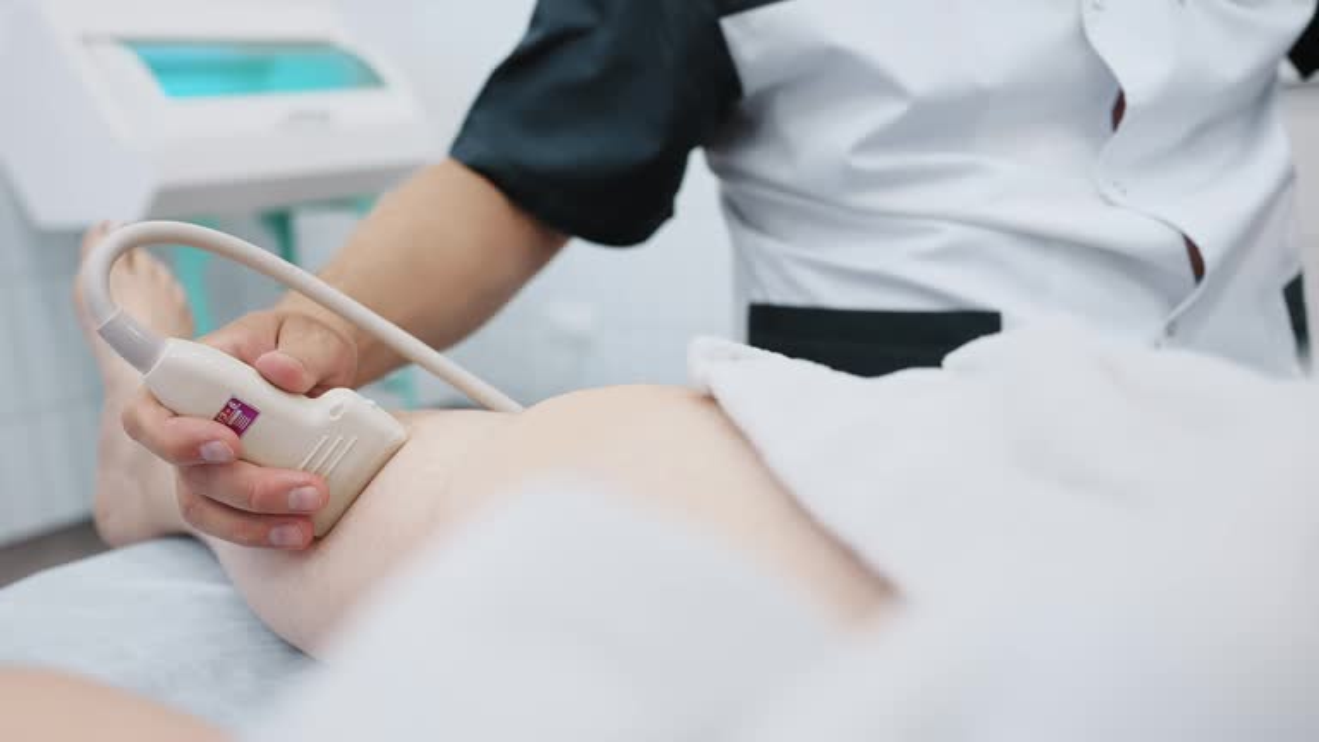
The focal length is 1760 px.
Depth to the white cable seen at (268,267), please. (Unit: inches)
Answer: 43.8 in
